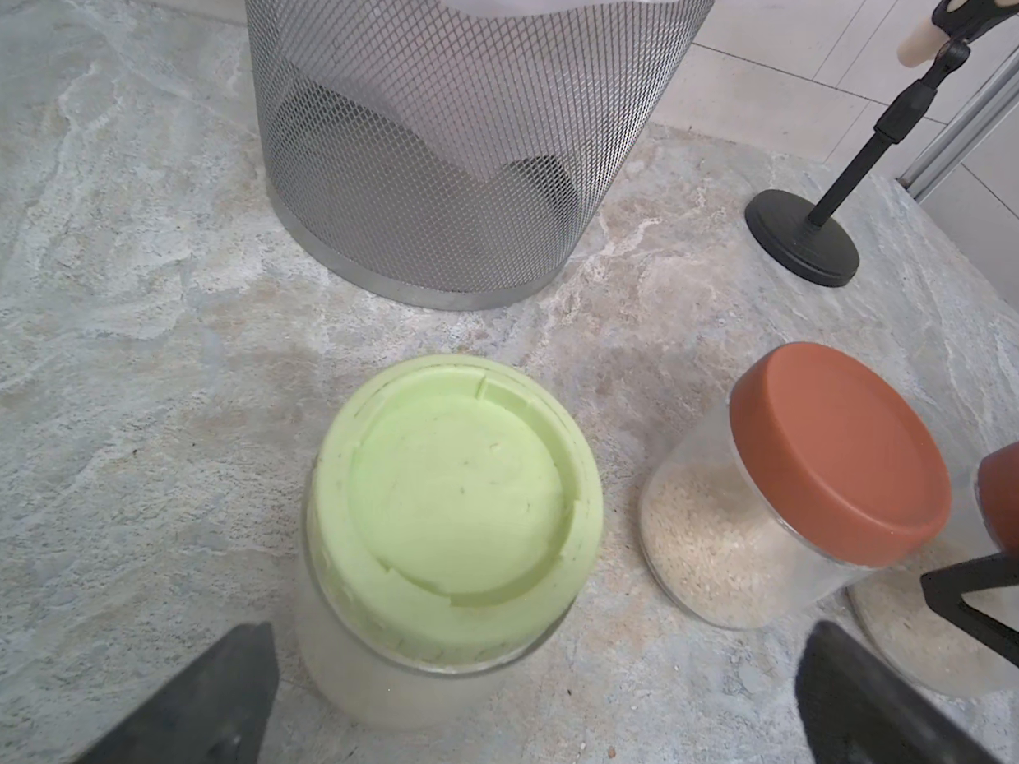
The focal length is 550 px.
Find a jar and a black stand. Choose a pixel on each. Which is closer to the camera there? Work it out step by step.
Jar: at (801, 487), depth ≈ 19.5 cm
Black stand: at (796, 230), depth ≈ 50.3 cm
Compare the depths: 19.5 < 50.3
Closer to the camera: jar
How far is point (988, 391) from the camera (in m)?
0.465
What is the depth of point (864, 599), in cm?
28.1
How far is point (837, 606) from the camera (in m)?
0.289
